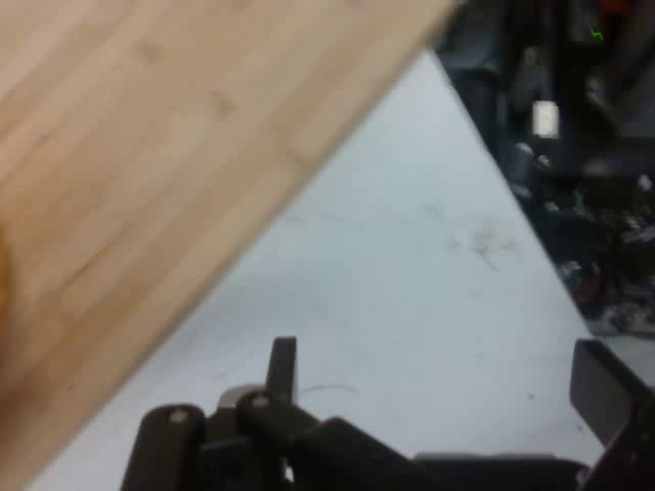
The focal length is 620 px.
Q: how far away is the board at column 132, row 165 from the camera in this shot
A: 0.446 m
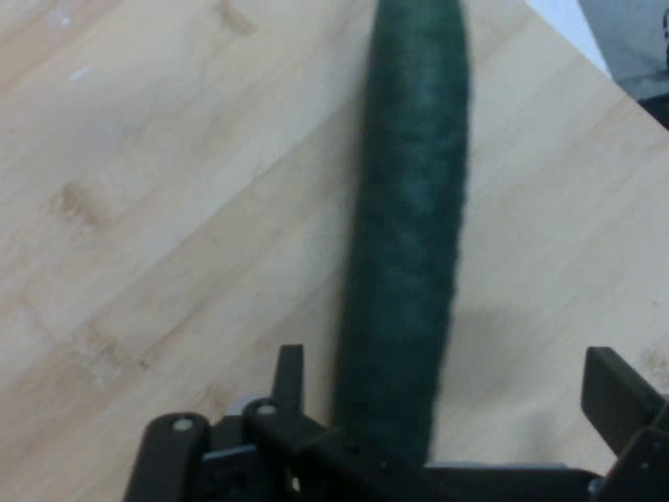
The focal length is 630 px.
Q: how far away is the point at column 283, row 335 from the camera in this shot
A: 0.230 m
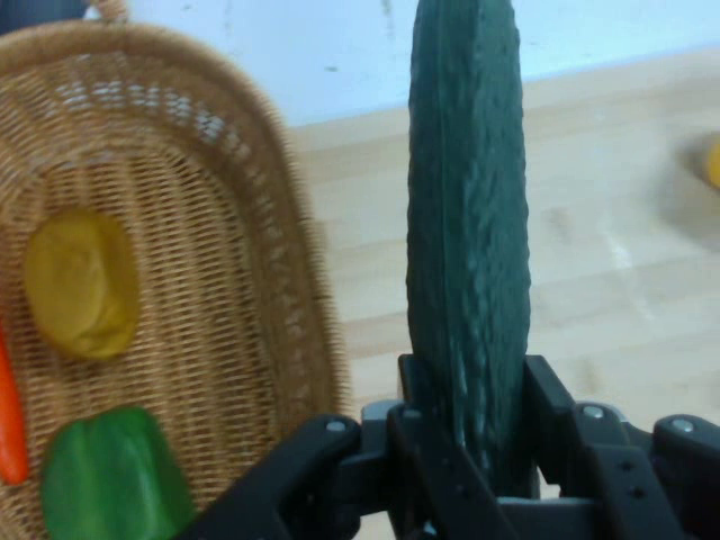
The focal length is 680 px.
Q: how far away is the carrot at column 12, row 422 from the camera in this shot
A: 0.387 m
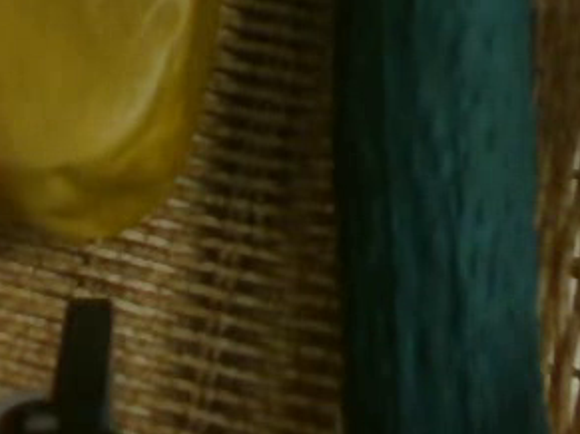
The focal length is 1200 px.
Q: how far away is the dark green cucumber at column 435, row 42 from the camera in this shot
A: 0.225 m
